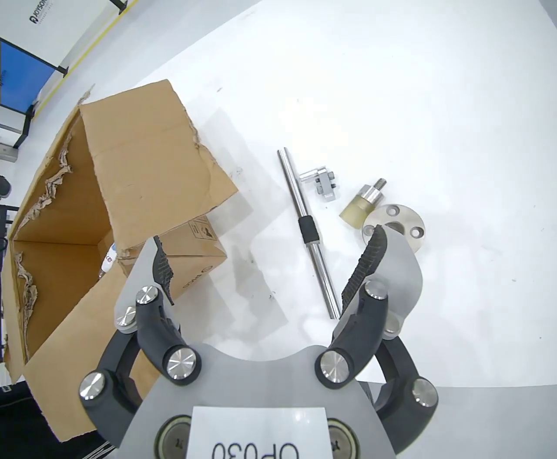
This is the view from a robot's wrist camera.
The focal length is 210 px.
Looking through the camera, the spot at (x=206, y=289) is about 34.1 centimeters away.
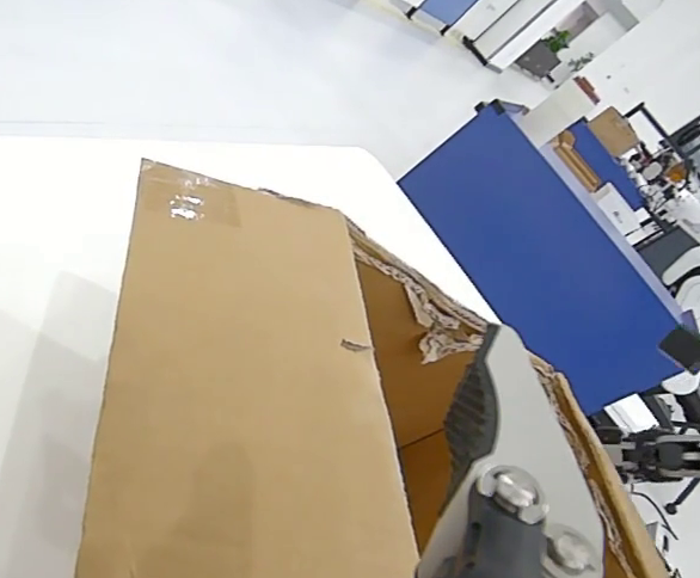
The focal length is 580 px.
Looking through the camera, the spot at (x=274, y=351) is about 25.2 centimeters away.
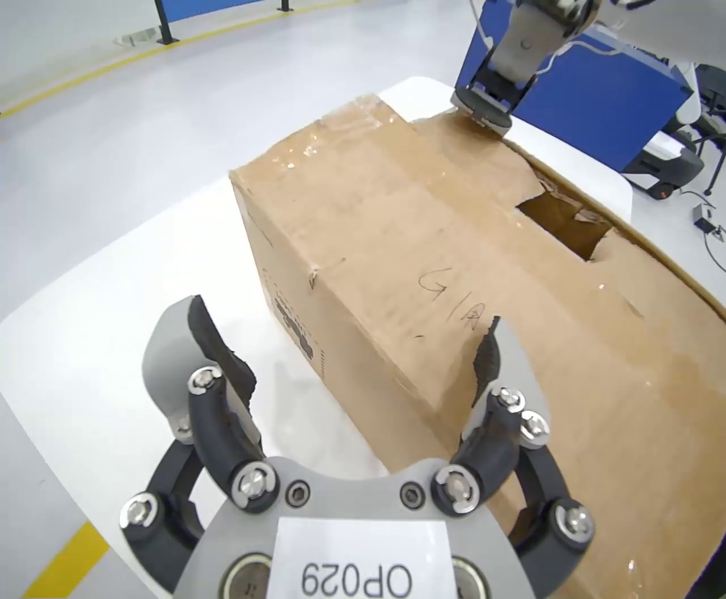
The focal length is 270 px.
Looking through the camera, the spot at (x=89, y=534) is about 64.8 centimeters away.
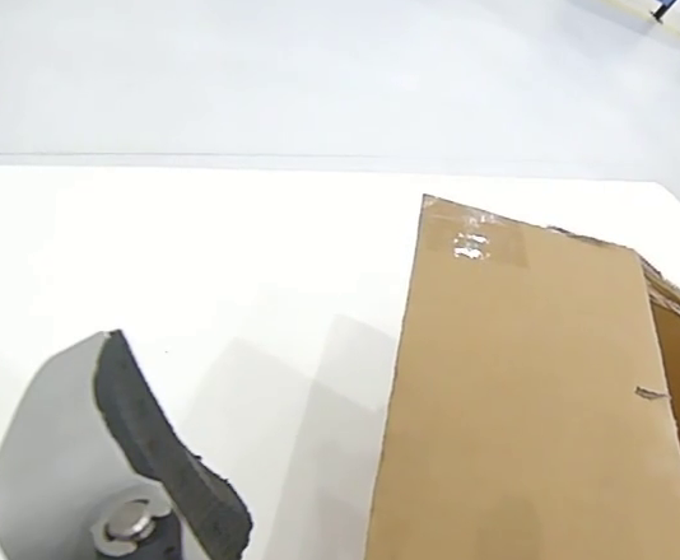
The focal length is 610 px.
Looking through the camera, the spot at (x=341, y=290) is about 41.9 centimeters away.
